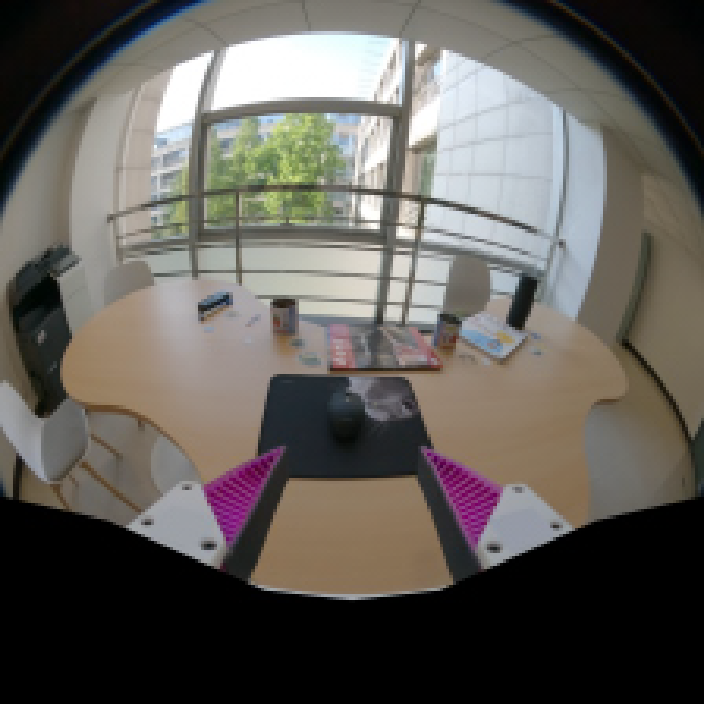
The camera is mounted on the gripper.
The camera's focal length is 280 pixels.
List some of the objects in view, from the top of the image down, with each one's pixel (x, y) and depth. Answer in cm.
1. white chair: [469, 278]; 157.7 cm
2. black cylindrical speaker: [526, 290]; 84.2 cm
3. mug: [284, 312]; 67.9 cm
4. mug: [447, 325]; 69.0 cm
5. magazine: [482, 331]; 83.1 cm
6. magazine: [350, 344]; 69.6 cm
7. black computer mouse: [347, 410]; 44.9 cm
8. black mouse pad: [394, 435]; 46.9 cm

